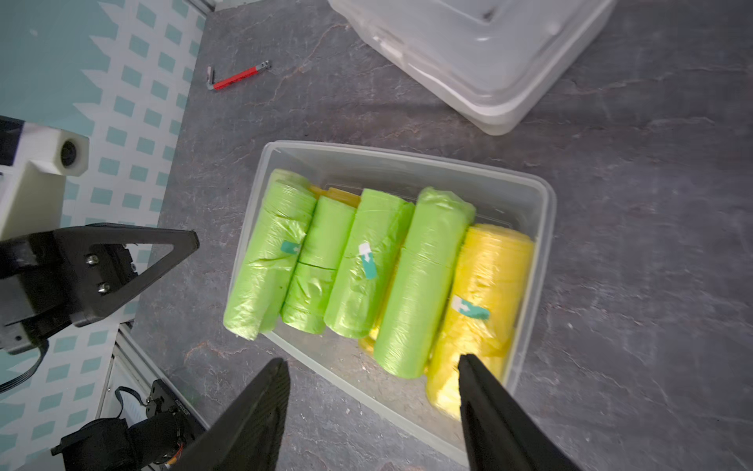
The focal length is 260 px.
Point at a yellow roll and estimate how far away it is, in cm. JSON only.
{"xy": [495, 256], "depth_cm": 18.9}
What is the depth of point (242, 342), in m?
0.428
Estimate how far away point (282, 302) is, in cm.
26.6
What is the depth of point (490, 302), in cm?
18.7
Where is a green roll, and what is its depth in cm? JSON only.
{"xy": [443, 216], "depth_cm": 20.7}
